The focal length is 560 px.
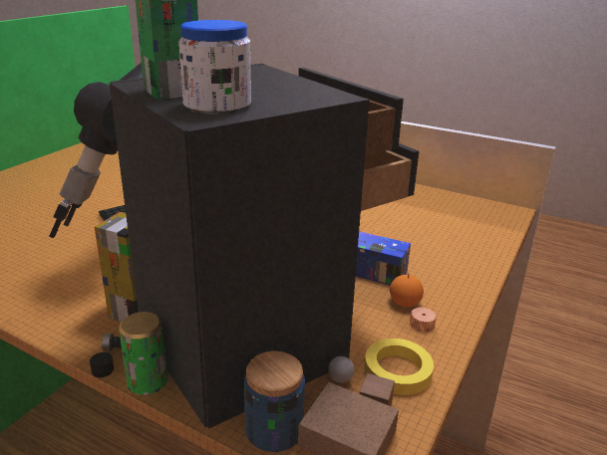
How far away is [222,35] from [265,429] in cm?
52.9

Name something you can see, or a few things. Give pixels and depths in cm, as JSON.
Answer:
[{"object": "gear", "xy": [423, 320], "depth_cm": 106.5}, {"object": "cap", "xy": [102, 364], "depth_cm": 92.6}, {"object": "jar", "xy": [273, 400], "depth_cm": 76.5}]

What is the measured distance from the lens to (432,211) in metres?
1.53

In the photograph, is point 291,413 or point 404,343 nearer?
point 291,413

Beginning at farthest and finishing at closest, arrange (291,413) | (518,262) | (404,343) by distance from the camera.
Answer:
(518,262) → (404,343) → (291,413)

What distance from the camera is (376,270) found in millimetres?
1206

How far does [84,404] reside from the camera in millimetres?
2104

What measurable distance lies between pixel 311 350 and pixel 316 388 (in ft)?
0.22

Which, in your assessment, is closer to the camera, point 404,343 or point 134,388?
point 134,388

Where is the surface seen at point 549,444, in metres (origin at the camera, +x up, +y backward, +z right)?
(-0.760, -2.029, 0.860)

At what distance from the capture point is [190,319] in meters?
0.78

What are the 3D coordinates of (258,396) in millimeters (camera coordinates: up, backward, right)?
(-231, -770, -62)

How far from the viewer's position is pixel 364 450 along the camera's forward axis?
30.25 inches

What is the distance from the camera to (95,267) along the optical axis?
1236 mm

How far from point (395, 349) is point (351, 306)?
0.463 feet

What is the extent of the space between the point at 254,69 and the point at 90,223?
2.365 feet

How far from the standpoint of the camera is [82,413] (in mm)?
2065

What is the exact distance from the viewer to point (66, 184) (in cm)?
105.8
